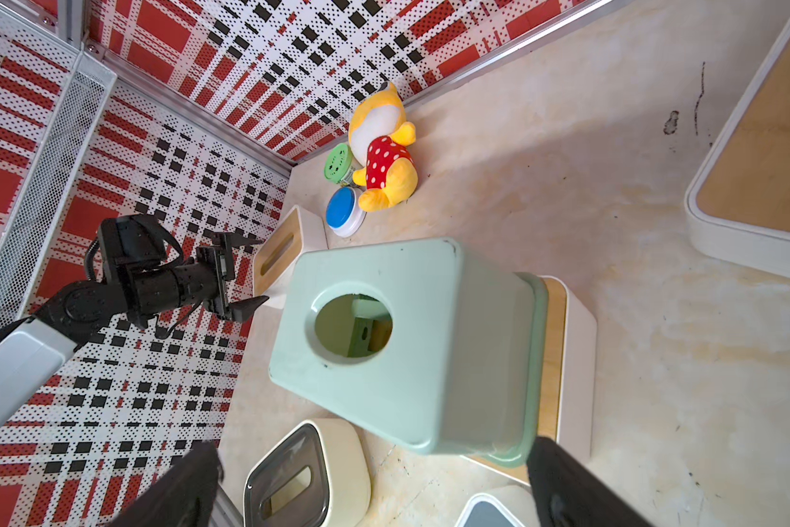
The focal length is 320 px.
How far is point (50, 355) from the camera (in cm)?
35.8
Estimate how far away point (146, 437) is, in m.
0.681
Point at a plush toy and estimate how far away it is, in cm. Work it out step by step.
Location: (380, 132)
Edges: (375, 92), (391, 206)
Apparent span = sqrt((391 - 375)**2 + (206 - 92)**2) = 115 px
Actual span ~ 16.4 cm
Distance from the camera = focal length * actual span / apparent span = 320 * 16.4 / 115 = 45.6 cm
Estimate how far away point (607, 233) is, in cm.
29.3
